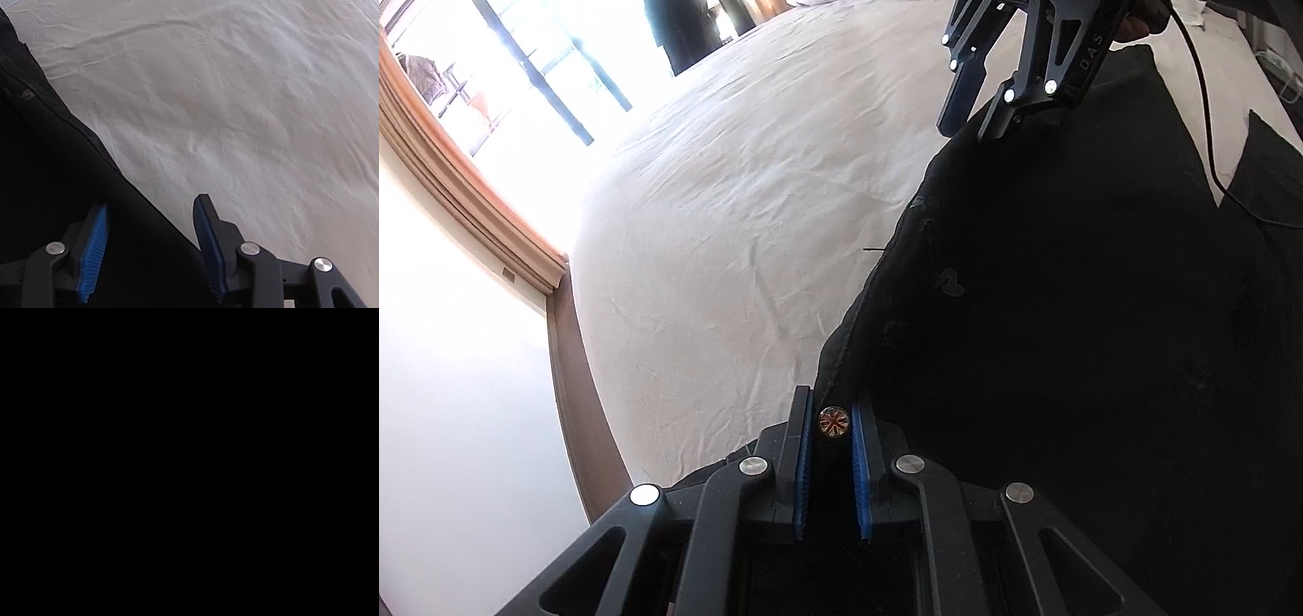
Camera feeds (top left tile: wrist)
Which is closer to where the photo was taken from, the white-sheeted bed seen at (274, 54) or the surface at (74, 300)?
The white-sheeted bed seen at (274, 54) and the surface at (74, 300) differ in depth, and the closer of them is the surface at (74, 300).
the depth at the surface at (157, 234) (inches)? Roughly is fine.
In camera coordinates, the surface at (157, 234) has a depth of 5 in.
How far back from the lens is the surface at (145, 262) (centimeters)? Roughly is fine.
The camera sees the surface at (145, 262) at a depth of 15 cm.
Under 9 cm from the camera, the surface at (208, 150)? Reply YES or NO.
NO
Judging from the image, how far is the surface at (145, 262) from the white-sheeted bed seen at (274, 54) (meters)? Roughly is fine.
The surface at (145, 262) and the white-sheeted bed seen at (274, 54) sit about 0.20 m from each other.
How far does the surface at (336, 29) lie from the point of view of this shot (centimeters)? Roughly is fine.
From the lens, the surface at (336, 29) is about 23 cm away.
